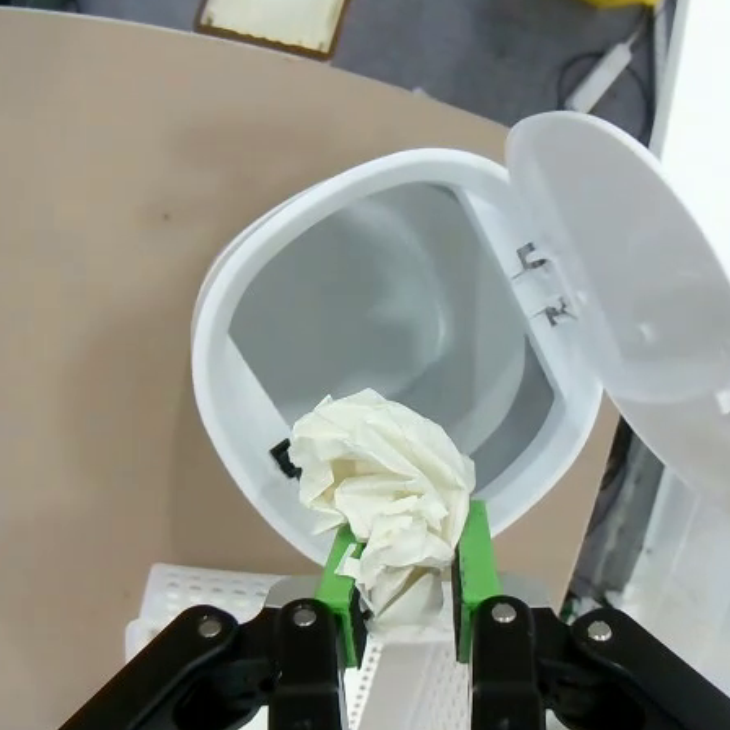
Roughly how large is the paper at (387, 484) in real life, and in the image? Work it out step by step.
Actual size: about 4.7 cm
Edges: (342, 400), (441, 583)
Apparent size = sqrt((441 - 342)^2 + (583 - 400)^2) = 208 px
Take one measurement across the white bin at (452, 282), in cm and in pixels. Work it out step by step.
Actual size: about 12.9 cm
Edges: (465, 152), (500, 530)
Apparent size = sqrt((500 - 465)^2 + (530 - 152)^2) = 380 px
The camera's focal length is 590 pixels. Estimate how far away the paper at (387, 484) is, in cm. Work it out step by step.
Depth = focal length * actual size / apparent size = 590 * 4.7 / 208 = 13.3 cm
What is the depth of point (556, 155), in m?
0.131
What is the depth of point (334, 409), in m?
0.127
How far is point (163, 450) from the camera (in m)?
0.287
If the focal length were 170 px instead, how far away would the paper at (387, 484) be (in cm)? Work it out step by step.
Depth = focal length * actual size / apparent size = 170 * 4.7 / 208 = 3.8 cm
